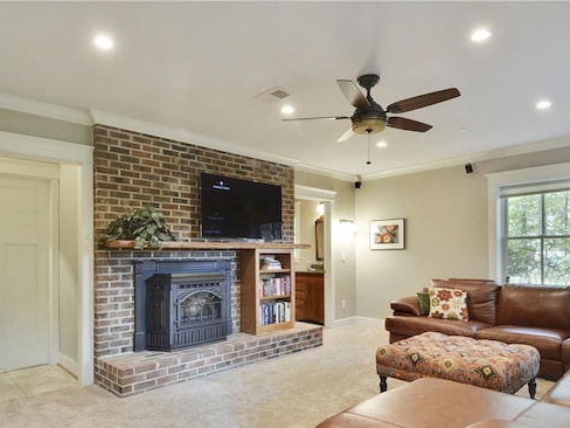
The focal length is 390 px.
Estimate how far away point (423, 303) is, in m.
4.52
